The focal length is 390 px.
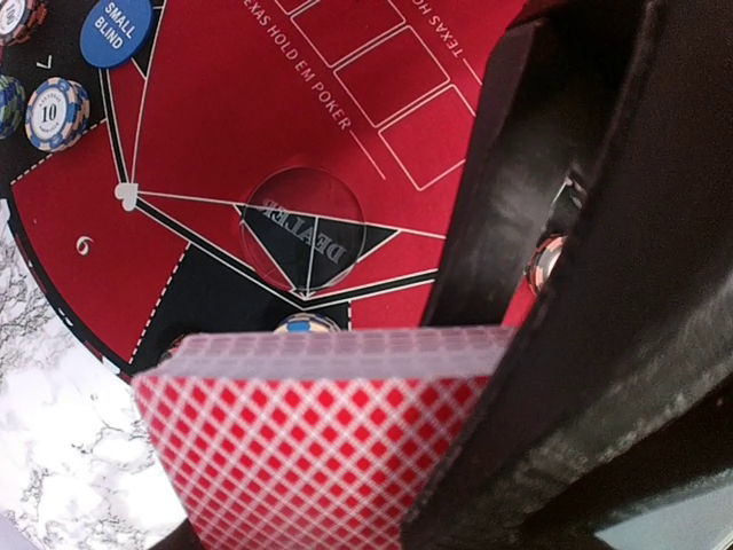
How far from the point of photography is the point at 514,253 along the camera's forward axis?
0.063m

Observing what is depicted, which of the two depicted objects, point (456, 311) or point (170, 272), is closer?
point (456, 311)

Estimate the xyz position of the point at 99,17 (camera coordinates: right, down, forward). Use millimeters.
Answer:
(-152, -147, 142)

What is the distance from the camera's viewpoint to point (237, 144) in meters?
0.172

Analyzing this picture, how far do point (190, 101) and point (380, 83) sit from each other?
95 mm

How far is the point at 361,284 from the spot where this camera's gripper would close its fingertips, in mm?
114

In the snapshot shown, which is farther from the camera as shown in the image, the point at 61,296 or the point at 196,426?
the point at 61,296

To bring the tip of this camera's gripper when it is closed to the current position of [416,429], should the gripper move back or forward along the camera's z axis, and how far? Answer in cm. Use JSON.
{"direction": "back", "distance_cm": 4.1}

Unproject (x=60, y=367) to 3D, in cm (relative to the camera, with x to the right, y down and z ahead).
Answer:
(-21.4, 5.7, 20.0)

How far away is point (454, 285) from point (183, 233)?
163 mm

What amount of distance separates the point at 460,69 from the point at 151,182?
16.7cm

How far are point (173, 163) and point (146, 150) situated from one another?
1.9cm

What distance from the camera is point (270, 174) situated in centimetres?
17.6

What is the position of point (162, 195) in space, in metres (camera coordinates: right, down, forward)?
(-0.109, -0.045, 0.176)

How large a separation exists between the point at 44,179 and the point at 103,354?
11.4 cm

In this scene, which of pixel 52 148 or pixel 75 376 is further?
pixel 75 376

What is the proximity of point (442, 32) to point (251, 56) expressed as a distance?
9.5 centimetres

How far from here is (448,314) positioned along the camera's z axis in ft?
0.218

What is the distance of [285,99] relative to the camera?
0.551ft

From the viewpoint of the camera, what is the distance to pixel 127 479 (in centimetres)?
22.6

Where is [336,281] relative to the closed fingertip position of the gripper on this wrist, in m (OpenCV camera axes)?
(-0.019, -0.054, 0.094)

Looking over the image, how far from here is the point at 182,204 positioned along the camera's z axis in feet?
0.584

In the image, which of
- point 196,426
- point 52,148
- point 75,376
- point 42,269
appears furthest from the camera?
point 75,376

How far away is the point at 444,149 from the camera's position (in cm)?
17.8

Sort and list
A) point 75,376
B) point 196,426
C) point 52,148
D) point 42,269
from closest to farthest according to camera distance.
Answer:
1. point 196,426
2. point 52,148
3. point 42,269
4. point 75,376

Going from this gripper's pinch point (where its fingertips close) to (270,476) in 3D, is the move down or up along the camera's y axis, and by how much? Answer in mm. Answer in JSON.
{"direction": "up", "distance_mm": 22}

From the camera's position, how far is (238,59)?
161 mm
